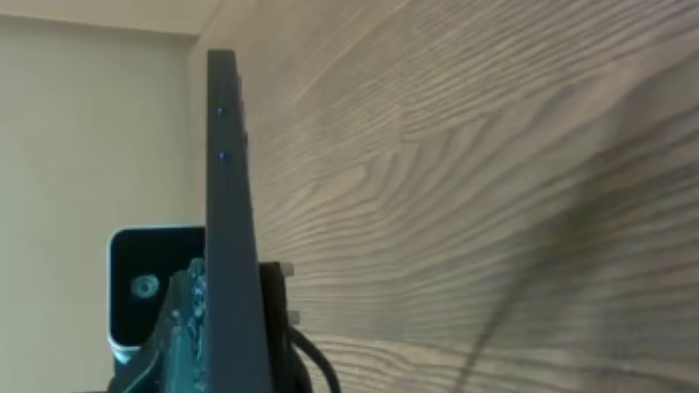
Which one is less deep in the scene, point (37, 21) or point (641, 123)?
Point (641, 123).

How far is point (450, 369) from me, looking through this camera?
15.0 inches.

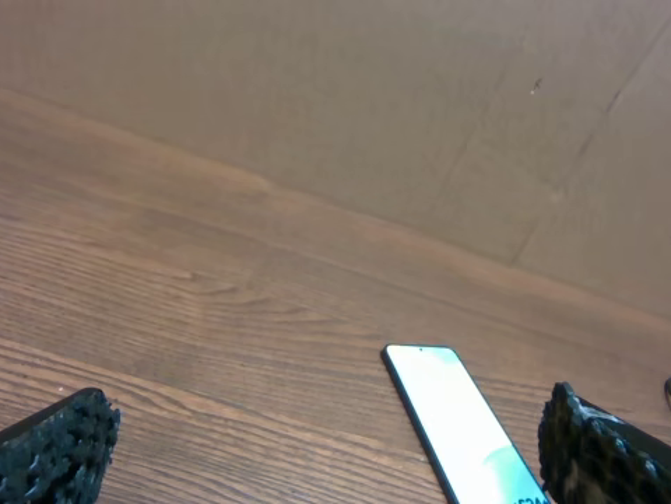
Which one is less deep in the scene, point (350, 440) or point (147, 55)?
Point (350, 440).

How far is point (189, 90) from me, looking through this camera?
22.6 inches.

